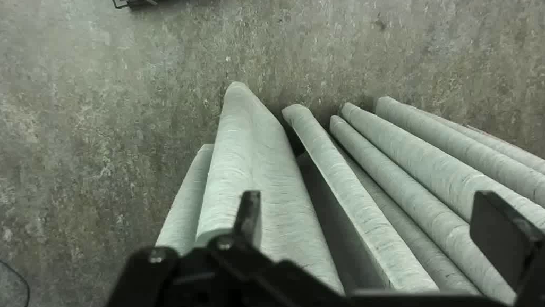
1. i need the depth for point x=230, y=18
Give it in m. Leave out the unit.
1.31
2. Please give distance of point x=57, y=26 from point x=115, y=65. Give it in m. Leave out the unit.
0.21
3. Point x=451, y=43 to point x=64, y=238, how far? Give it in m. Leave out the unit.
1.57
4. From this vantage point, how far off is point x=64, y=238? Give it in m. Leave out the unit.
1.47
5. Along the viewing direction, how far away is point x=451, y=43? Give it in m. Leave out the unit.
1.36
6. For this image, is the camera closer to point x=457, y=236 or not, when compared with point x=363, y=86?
yes
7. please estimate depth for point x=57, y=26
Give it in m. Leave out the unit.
1.30
